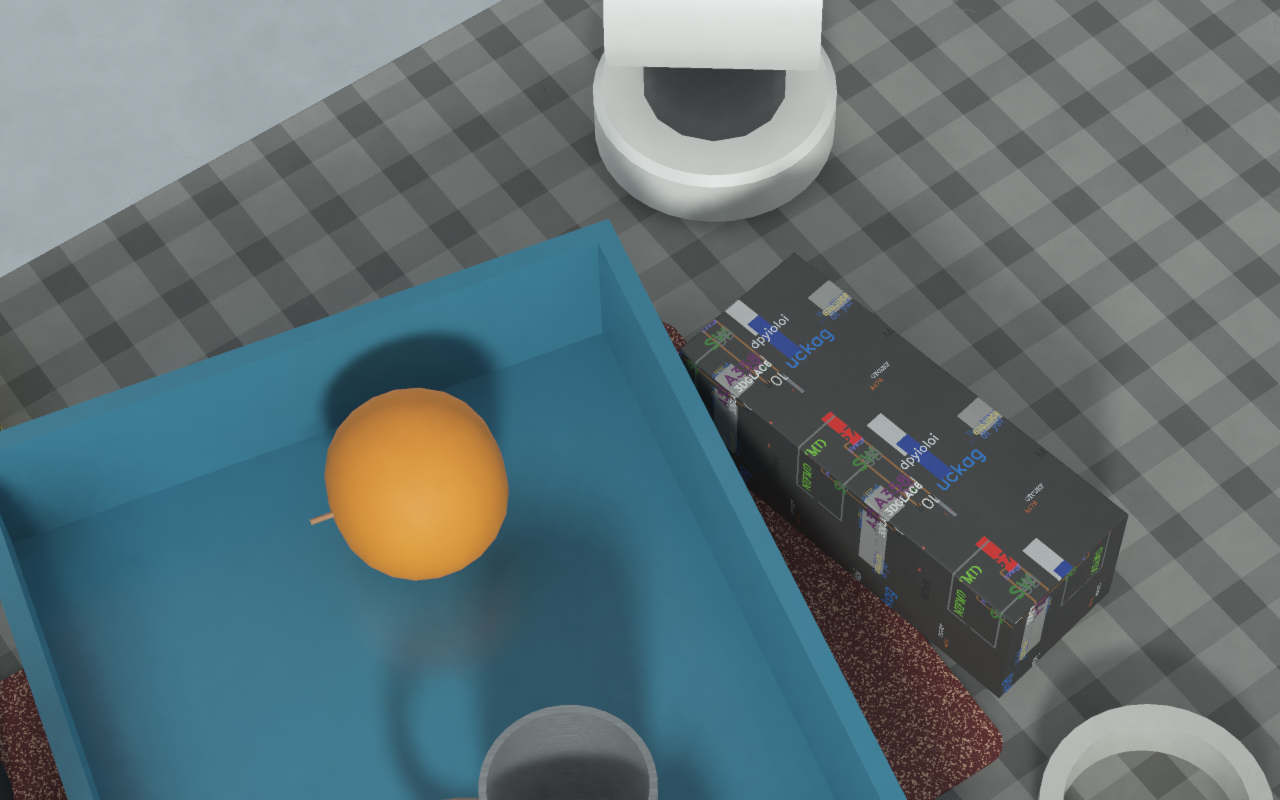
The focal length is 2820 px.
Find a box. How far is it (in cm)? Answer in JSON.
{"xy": [904, 474], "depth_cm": 117.9}
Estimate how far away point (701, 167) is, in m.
1.31
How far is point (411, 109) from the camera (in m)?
1.38
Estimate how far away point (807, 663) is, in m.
1.13
